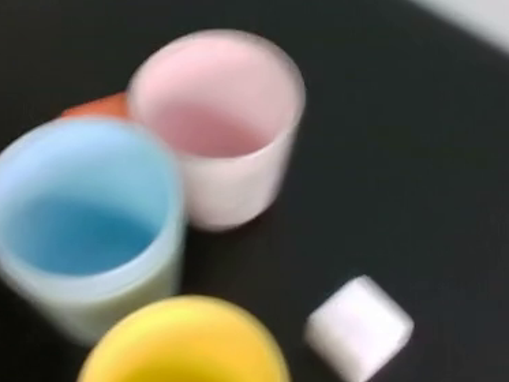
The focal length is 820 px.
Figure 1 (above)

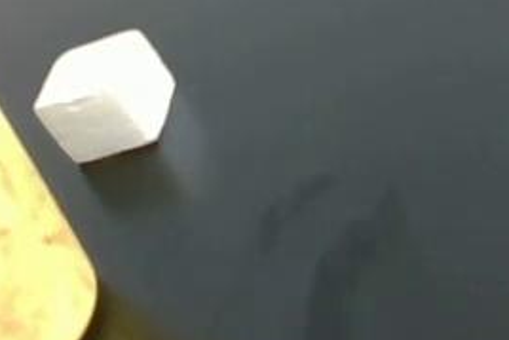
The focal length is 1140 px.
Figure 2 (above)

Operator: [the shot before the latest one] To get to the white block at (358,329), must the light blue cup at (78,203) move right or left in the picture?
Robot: Right.
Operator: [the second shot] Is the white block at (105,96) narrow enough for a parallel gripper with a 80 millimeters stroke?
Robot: Yes.
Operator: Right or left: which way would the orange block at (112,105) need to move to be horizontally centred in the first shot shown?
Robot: Right.
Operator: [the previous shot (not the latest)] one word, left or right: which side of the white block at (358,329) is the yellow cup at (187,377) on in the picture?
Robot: Left.
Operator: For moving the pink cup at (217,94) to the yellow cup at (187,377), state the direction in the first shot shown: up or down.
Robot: Down.
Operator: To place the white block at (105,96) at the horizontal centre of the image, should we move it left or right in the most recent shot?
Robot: Right.
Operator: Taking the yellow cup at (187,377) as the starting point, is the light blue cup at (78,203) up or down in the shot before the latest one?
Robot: Up.
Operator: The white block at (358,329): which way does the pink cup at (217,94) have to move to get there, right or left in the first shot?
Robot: Right.
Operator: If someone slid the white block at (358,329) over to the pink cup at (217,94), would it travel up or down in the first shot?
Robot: Up.
